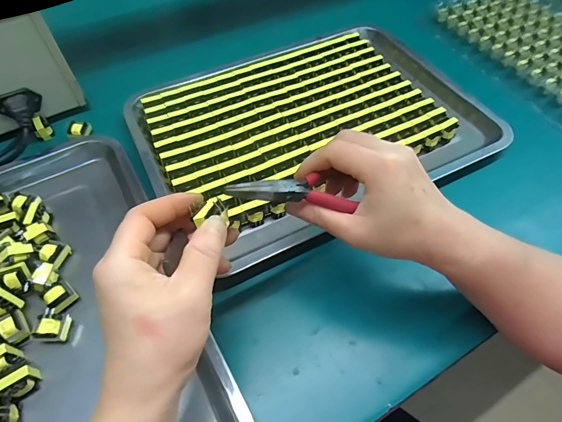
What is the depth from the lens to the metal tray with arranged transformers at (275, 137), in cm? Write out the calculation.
Edges: (159, 196), (436, 68)
Real span across the line of sight ≈ 37.4 cm
Span in pixels = √((436 - 159)² + (196 - 68)²) = 305 px
Focal length ≈ 360 px
Depth = focal length · real span / span in pixels = 360 · 37.4 / 305 = 44.1 cm
